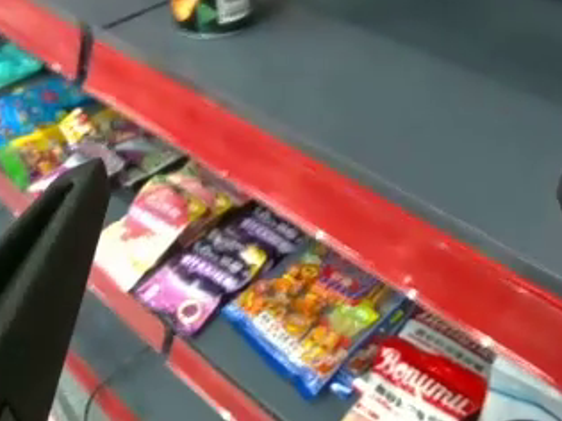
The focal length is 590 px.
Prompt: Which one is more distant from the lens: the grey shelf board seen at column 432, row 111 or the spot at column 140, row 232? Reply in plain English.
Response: The spot at column 140, row 232 is deeper.

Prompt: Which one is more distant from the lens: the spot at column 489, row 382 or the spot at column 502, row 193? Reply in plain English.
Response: The spot at column 489, row 382 is deeper.

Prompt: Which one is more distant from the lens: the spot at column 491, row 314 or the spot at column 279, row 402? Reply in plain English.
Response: The spot at column 279, row 402 is deeper.

